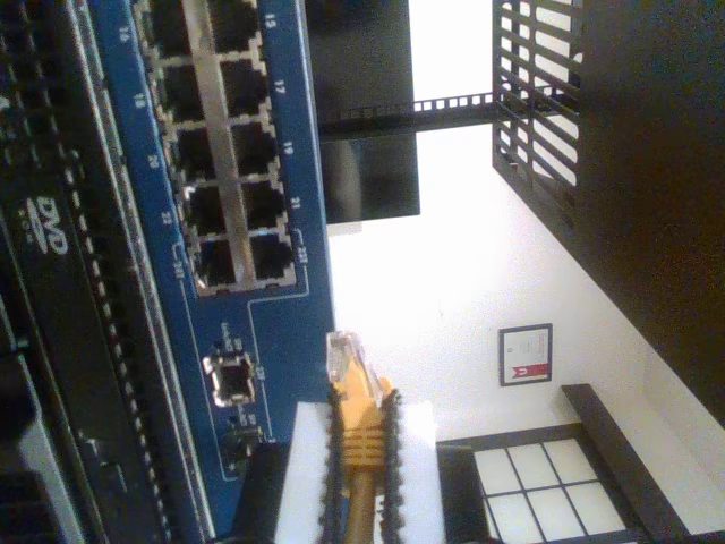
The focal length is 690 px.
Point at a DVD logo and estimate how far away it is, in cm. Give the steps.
Location: (43, 214)
Edge pixels: (38, 197), (54, 252)
Span in pixels = sqrt((54 - 38)**2 + (252 - 197)**2) = 57 px
Physical span ~ 1.3 cm
Depth = focal length * physical span / span in pixels = 690 * 1.3 / 57 = 15.7 cm
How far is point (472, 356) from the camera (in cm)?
432.8
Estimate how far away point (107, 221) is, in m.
0.15
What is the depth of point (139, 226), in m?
0.16
